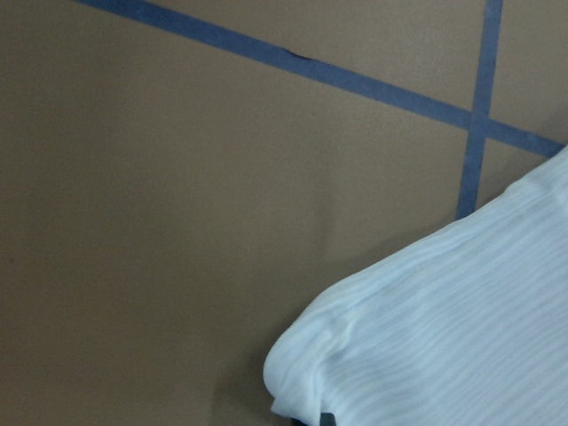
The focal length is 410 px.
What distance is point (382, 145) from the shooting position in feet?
0.62

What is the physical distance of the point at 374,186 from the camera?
0.19 metres

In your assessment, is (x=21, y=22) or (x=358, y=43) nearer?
(x=21, y=22)

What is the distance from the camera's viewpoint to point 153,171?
16.8 centimetres

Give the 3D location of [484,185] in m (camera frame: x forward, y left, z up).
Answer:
(0.199, -0.096, 0.014)

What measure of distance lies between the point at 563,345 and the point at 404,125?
0.13 m

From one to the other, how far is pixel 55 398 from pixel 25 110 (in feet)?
0.36

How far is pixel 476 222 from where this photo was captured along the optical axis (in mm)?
187

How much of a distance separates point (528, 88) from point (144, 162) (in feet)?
0.63

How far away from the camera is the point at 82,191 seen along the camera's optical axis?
162 mm

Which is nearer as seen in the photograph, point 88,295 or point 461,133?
point 88,295

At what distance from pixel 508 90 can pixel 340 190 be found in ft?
0.35

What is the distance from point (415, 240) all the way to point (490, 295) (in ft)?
0.14

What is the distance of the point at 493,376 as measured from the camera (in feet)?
0.60

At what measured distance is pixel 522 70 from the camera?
0.697 ft

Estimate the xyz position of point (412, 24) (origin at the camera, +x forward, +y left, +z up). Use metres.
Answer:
(0.202, -0.063, 0.094)

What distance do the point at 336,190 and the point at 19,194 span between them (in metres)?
0.13

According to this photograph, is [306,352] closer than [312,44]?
Yes

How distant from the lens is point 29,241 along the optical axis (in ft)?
0.51

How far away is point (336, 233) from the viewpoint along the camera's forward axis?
7.12 inches

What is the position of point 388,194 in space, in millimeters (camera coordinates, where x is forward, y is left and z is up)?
(188, -47, 9)
